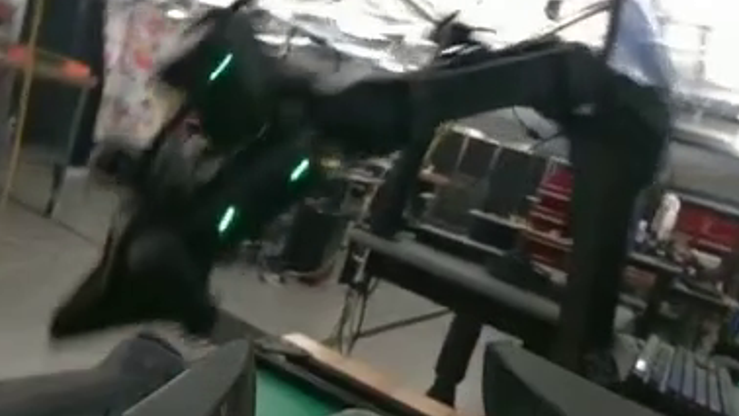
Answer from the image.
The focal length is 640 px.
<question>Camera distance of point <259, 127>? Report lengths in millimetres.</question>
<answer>407 mm</answer>
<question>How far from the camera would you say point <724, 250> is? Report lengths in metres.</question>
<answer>4.358 m</answer>
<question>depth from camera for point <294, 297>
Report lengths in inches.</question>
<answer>161.5 in</answer>
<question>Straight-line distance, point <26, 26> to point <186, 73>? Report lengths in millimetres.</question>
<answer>4964 mm</answer>
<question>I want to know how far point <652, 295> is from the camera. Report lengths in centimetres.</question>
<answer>348.4 cm</answer>
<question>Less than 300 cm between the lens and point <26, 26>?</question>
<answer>No</answer>
